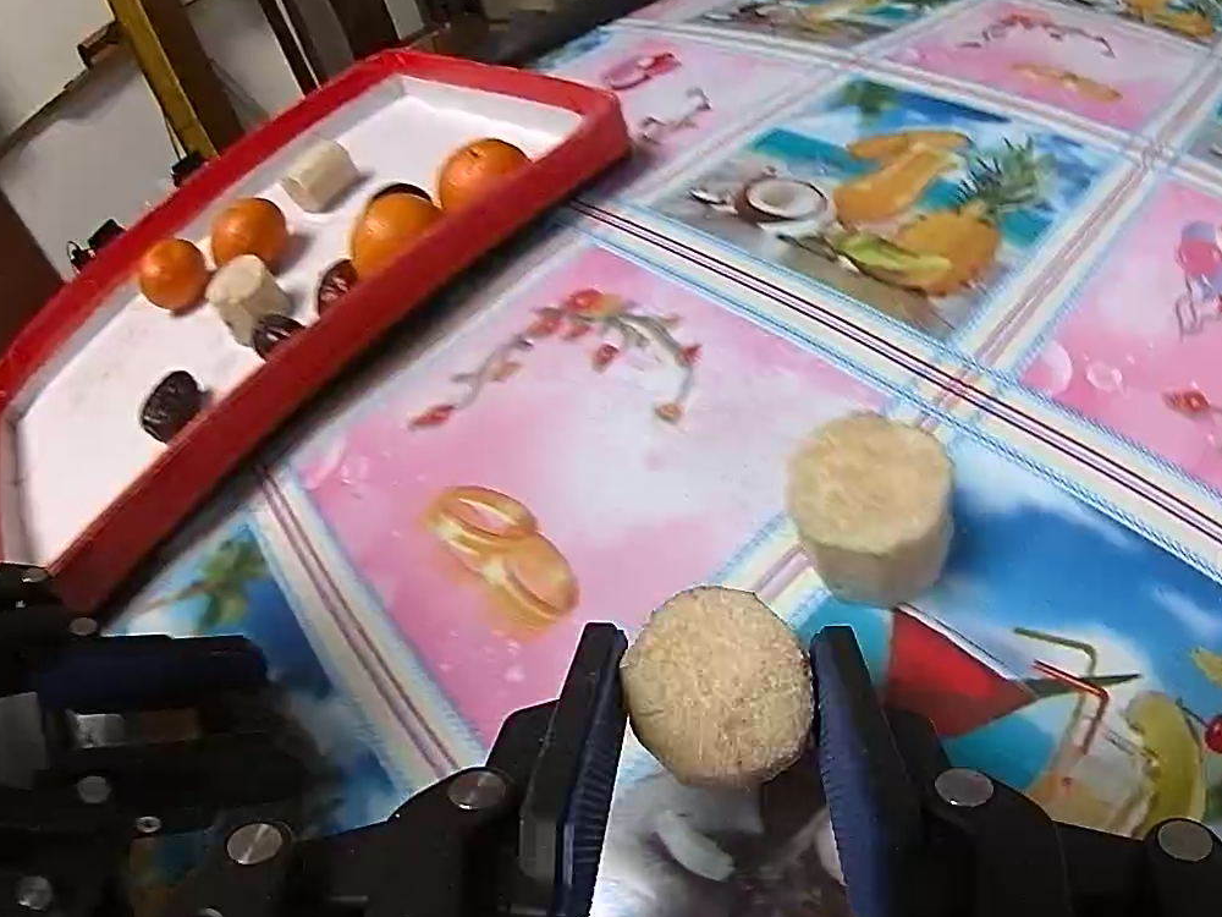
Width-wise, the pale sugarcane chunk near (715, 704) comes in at 3.2 centimetres.
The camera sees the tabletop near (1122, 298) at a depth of 19.5 centimetres.
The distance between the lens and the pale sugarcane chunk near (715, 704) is 10.7 centimetres.
